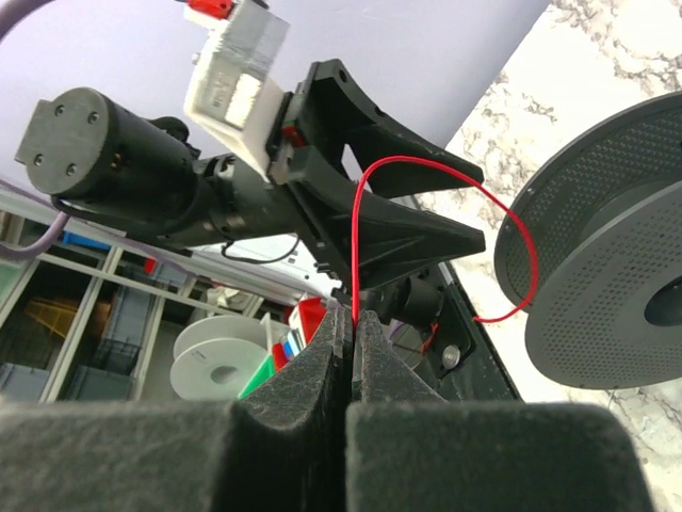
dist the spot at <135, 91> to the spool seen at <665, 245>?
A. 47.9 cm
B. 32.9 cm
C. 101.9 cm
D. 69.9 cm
D.
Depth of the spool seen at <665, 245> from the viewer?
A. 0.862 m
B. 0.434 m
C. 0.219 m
C.
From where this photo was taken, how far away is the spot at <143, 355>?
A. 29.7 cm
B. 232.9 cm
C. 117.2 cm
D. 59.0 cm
B.
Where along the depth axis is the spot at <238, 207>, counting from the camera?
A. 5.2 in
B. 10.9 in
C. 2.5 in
B.
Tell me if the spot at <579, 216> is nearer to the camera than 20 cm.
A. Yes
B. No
B.
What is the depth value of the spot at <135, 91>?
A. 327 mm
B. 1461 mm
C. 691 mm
C.
